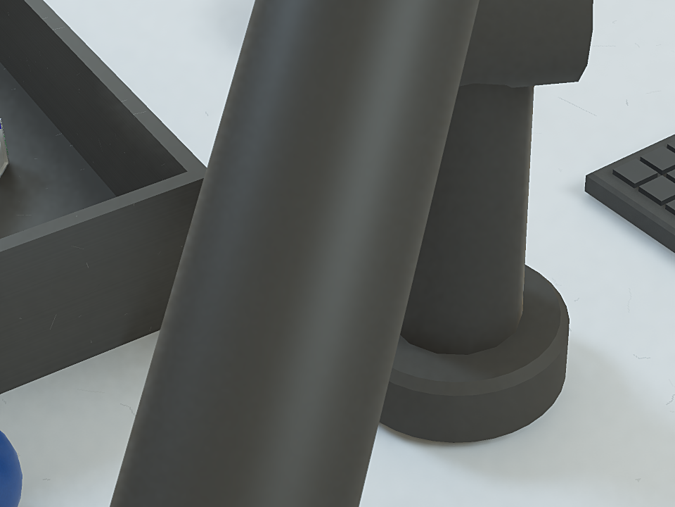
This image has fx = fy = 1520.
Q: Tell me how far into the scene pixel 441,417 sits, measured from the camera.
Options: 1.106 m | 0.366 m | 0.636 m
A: 0.636 m
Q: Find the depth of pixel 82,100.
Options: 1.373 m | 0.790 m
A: 0.790 m
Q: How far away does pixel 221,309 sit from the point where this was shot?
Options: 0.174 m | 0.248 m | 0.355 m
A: 0.355 m
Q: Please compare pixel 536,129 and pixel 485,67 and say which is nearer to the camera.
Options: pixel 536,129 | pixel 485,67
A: pixel 485,67
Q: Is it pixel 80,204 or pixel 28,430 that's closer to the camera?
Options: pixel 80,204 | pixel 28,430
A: pixel 28,430
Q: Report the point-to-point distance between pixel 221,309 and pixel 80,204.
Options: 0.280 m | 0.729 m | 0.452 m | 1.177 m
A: 0.452 m
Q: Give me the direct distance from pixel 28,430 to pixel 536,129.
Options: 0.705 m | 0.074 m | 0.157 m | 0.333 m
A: 0.333 m
